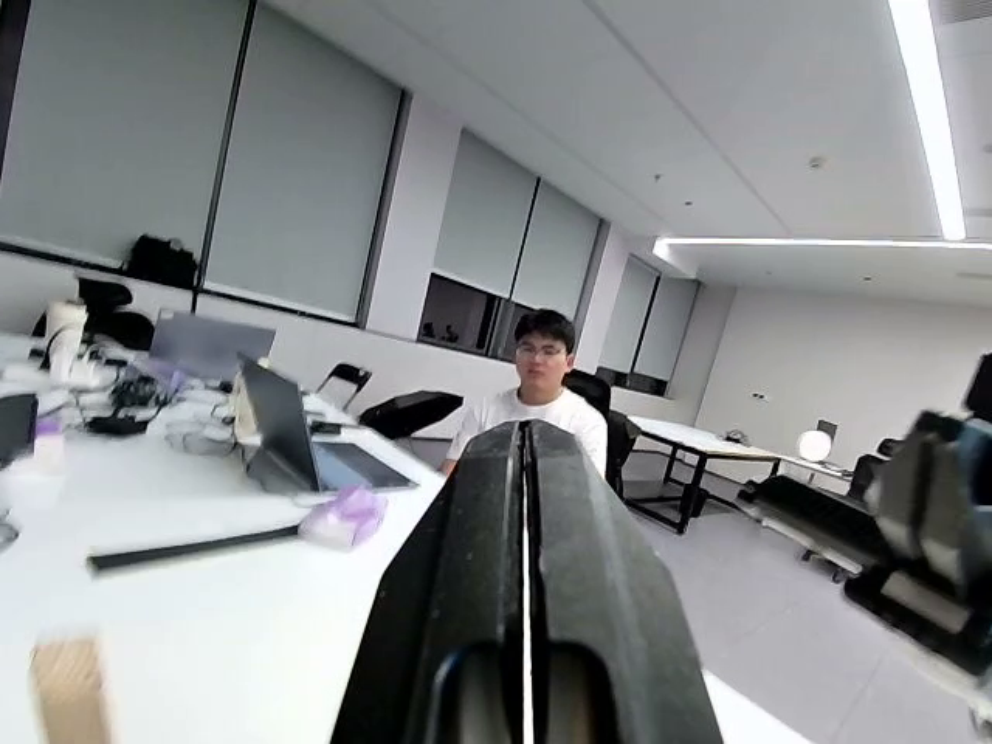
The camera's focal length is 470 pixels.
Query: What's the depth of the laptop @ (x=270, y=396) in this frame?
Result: Approximately 978 mm.
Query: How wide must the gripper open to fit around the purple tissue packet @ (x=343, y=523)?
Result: Approximately 82 mm.
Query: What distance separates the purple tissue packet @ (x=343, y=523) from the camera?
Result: Approximately 766 mm.
